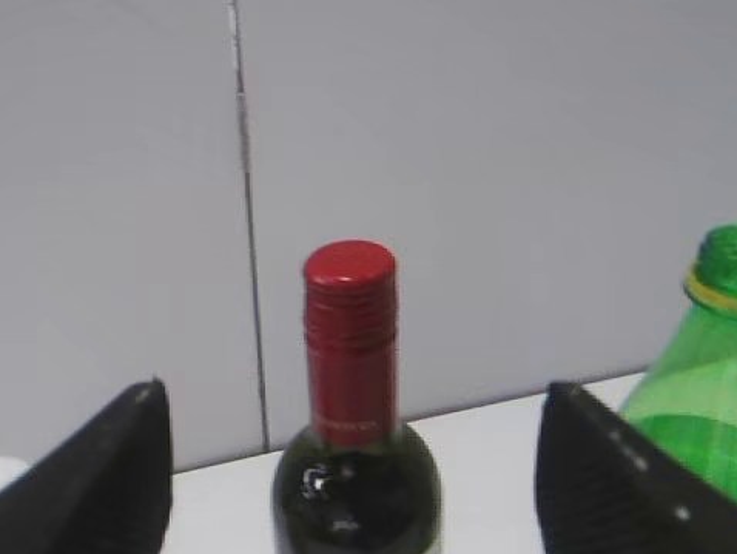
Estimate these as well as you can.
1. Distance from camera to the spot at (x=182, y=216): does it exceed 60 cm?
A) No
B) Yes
A
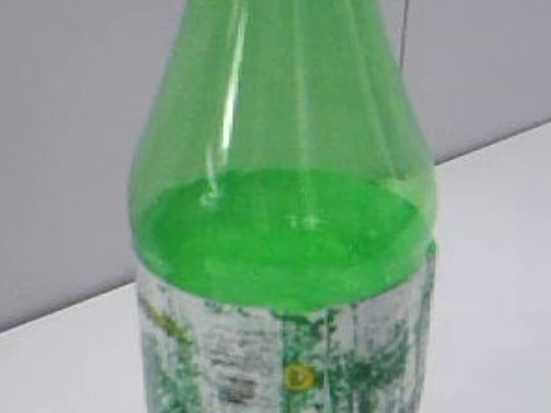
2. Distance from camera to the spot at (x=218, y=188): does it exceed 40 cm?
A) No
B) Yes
A
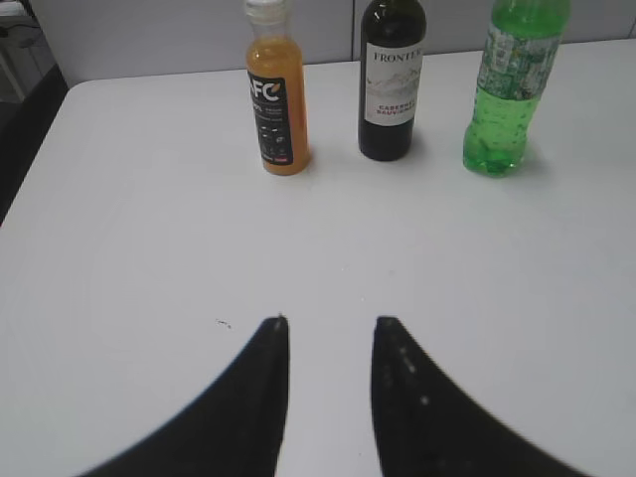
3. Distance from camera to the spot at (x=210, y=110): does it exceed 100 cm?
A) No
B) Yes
A
